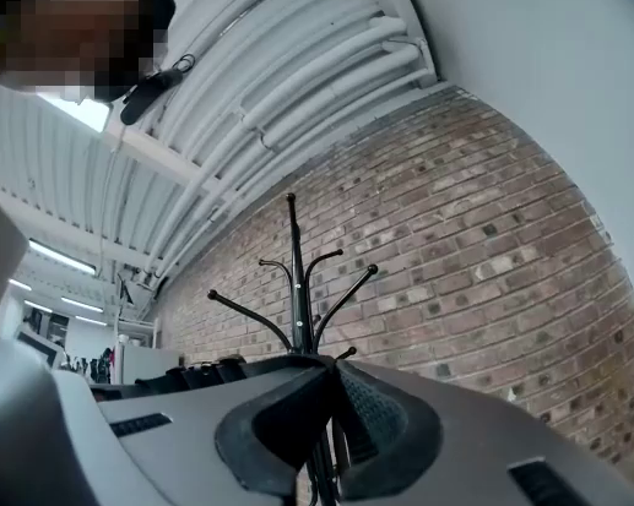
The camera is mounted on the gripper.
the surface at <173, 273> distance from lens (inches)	95.9
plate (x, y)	no plate visible
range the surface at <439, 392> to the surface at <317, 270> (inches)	29.2
